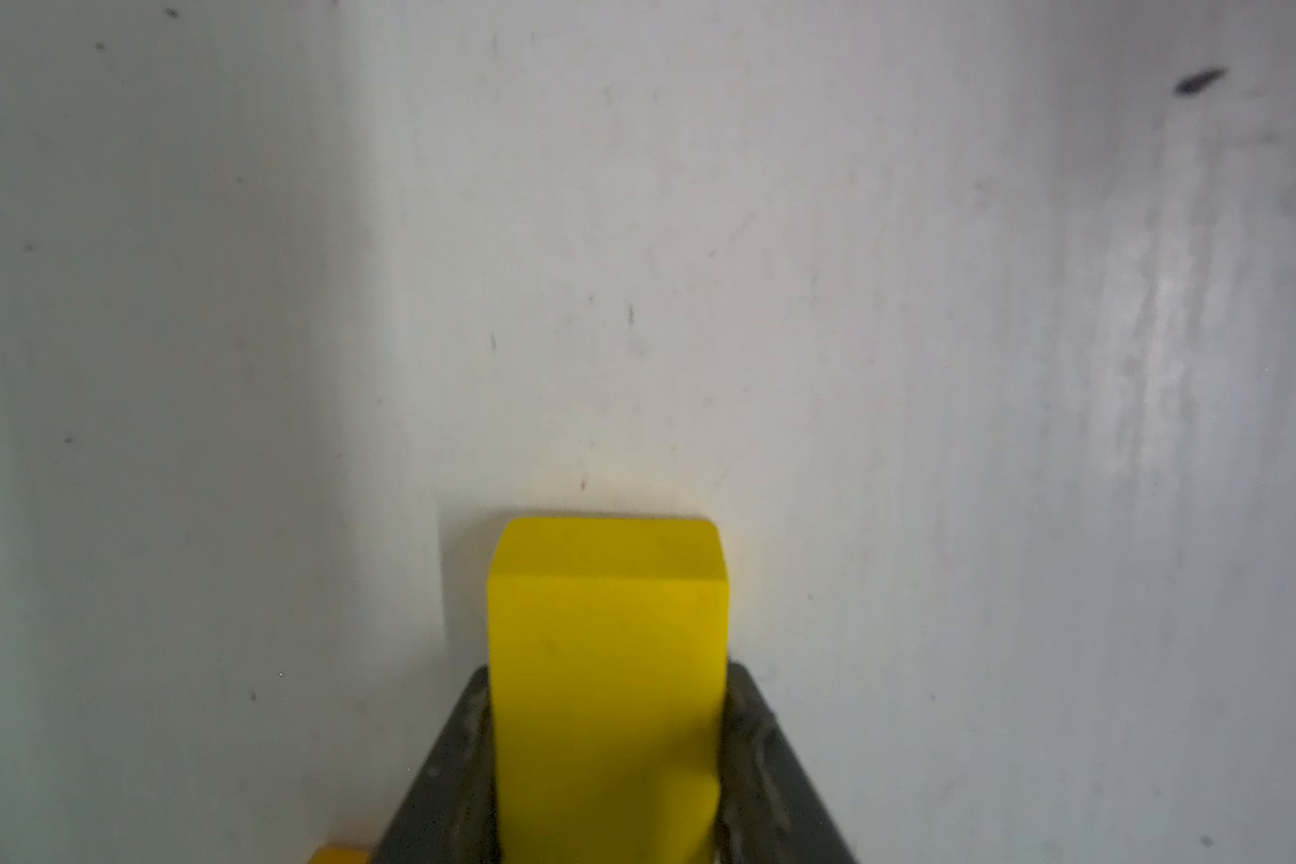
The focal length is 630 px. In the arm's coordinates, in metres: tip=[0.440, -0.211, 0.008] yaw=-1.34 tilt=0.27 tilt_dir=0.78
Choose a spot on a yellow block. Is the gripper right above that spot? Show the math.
Yellow block: pixel (608, 594)
Spot straight below the gripper: (616, 696)
Error right in the picture ≈ 0.001 m
Error up in the picture ≈ 0.025 m
Picture right, in the arm's axes = (cos(yaw), sin(yaw)) = (cos(-1.34), sin(-1.34)) = (0.229, -0.973)
Picture up, in the arm's axes = (-sin(yaw), cos(yaw)) = (0.973, 0.229)
Move = error right × picture right + error up × picture up = 0.001 × (0.229, -0.973) + 0.025 × (0.973, 0.229) = (0.025, 0.005) m
New position = tip + move = (0.440, -0.211) + (0.025, 0.005) = (0.465, -0.206) m
Distance to move = √(0.025² + 0.005²) = 0.025 m
Lined up (within 0.02 m)? 0.025 ≥ 0.02, so no
